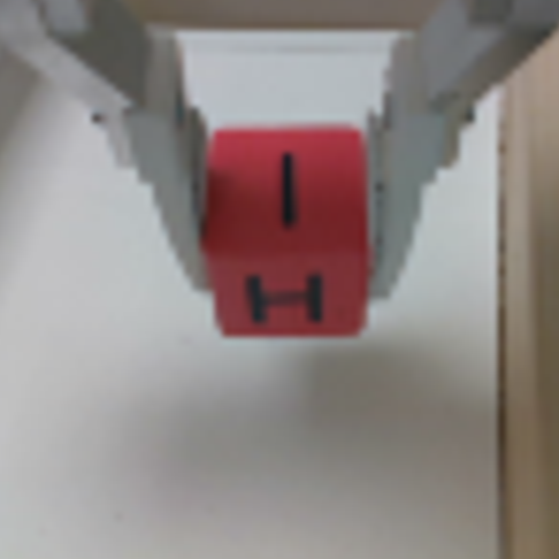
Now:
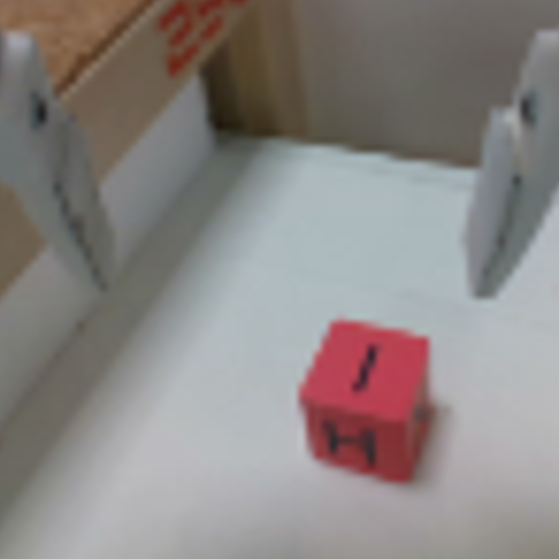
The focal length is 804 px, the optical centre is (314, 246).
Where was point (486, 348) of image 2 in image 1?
hidden
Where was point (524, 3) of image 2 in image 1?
out of view
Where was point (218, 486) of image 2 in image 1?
[66, 421]
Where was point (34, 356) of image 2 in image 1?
out of view
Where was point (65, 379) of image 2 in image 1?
out of view
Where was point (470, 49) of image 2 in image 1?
out of view
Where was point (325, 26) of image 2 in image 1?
out of view
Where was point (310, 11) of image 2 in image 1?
out of view
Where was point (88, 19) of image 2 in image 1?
out of view
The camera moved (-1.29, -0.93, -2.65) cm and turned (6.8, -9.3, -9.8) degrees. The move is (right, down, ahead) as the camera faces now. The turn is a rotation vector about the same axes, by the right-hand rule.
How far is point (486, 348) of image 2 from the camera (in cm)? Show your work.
In image 1: hidden, so can't triangulate
Depth: about 30.1 cm
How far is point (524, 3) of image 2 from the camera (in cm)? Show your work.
In image 1: out of view, so can't triangulate
Depth: about 33.6 cm
